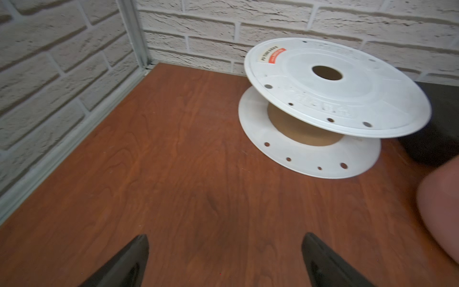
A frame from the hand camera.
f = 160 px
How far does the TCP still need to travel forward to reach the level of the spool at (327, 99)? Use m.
Roughly 0.185m ahead of the tips.
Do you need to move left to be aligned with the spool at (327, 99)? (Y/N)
N
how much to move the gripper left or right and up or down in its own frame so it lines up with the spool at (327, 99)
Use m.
Move the gripper 0.153m right and 0.040m up.
